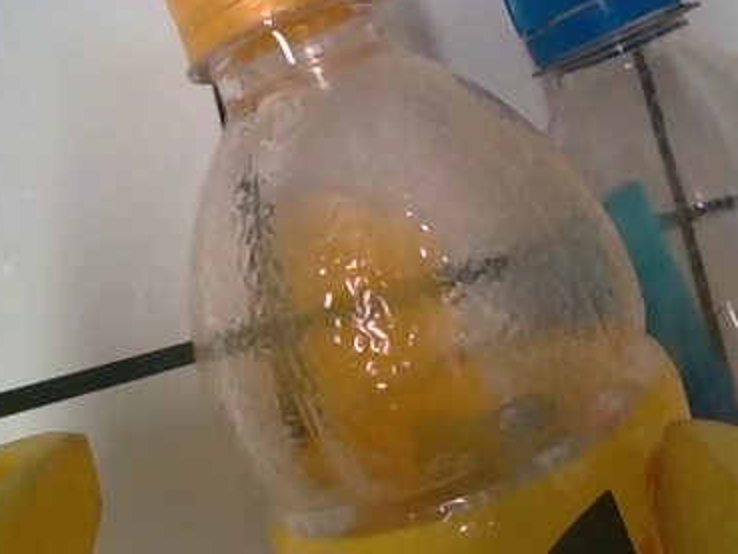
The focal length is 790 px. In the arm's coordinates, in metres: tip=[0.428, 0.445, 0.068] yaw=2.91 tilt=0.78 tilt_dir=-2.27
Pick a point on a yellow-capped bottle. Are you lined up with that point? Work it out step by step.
Yellow-capped bottle: pixel (447, 395)
Where the gripper would land, going straight down: (372, 469)
Gap right in the image ≈ 0.005 m
Gap up in the image ≈ 0.008 m
Image right, in the arm's axes = (cos(yaw), sin(yaw)) = (cos(2.91), sin(2.91)) = (-0.973, 0.230)
Image up, in the arm's axes = (-sin(yaw), cos(yaw)) = (-0.230, -0.973)
Move = gap right × image right + gap up × image up = 0.005 × (-0.973, 0.230) + 0.008 × (-0.230, -0.973) = (-0.007, -0.007) m
Target = tip + move = (0.428, 0.445) + (-0.007, -0.007) = (0.421, 0.438) m
Distance to move = √((-0.007)² + (-0.007)²) = 0.010 m
Lined up (within 0.02 m)? 0.010 < 0.02, so yes
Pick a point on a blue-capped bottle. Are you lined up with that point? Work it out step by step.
Blue-capped bottle: pixel (737, 179)
Where the gripper would land, going straight down: (372, 469)
Gap right in the image ≈ 0.067 m
Gap up in the image ≈ 0.040 m
Image right, in the arm's axes = (cos(yaw), sin(yaw)) = (cos(2.91), sin(2.91)) = (-0.973, 0.230)
Image up, in the arm's axes = (-sin(yaw), cos(yaw)) = (-0.230, -0.973)
Move = gap right × image right + gap up × image up = 0.067 × (-0.973, 0.230) + 0.040 × (-0.230, -0.973) = (-0.074, -0.024) m
Target = tip + move = (0.428, 0.445) + (-0.074, -0.024) = (0.354, 0.421) m
Distance to move = √((-0.074)² + (-0.024)²) = 0.078 m
Lined up (within 0.02 m)? 0.078 ≥ 0.02, so no
